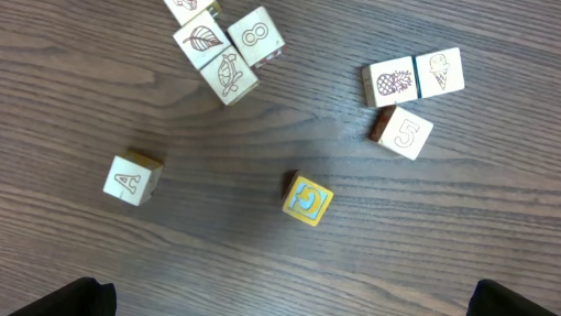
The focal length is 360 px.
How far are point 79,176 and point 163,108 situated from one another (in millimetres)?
93

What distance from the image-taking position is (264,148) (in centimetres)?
29.1

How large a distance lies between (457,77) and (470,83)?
0.128 feet

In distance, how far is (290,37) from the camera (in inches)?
11.02

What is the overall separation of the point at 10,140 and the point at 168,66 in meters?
0.149

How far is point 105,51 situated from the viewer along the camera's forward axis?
0.929ft

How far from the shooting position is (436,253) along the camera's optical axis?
300 mm

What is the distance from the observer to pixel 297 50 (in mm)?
281

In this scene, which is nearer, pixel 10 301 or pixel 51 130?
pixel 51 130

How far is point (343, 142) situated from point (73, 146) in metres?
0.222

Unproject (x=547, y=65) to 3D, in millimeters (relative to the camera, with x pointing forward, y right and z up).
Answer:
(279, 206, 71)

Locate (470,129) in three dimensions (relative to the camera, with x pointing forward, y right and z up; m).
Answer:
(0.286, 0.151, 0.023)

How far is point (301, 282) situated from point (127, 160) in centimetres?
17.4

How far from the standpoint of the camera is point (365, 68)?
26.1 centimetres

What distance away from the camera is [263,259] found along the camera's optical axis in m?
0.303

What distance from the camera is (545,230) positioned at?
0.295 metres

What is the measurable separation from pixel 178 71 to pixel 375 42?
0.508ft

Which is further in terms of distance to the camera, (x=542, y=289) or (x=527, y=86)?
(x=542, y=289)

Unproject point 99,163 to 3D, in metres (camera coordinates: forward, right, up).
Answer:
(0.295, -0.151, -0.005)

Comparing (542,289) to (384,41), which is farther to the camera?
(542,289)

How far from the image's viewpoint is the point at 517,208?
293 mm
